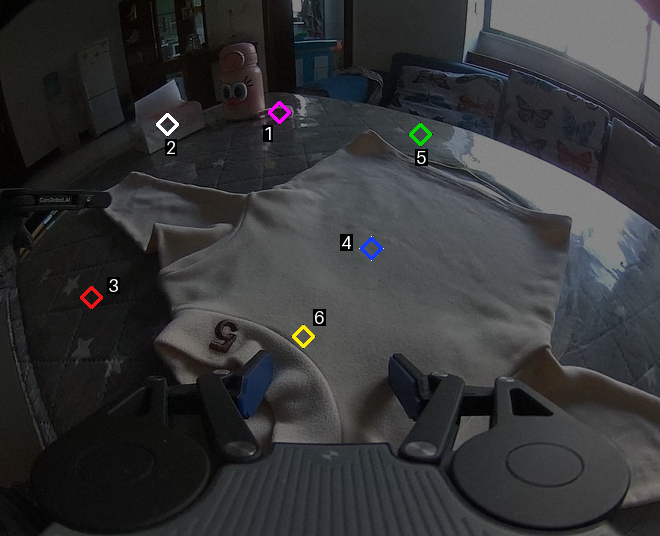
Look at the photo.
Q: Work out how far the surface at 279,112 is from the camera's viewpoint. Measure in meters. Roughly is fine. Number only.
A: 0.47
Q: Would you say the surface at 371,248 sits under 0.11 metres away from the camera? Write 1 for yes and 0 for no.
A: 0
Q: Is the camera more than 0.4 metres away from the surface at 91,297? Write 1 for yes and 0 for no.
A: 0
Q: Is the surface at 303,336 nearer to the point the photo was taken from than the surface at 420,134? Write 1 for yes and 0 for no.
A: 1
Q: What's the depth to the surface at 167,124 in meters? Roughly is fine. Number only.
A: 0.41
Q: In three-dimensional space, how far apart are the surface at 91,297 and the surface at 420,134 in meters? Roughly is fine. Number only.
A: 0.49
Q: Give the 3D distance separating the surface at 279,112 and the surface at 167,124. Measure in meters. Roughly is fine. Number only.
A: 0.20
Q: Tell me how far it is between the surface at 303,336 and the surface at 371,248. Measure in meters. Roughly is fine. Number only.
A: 0.10
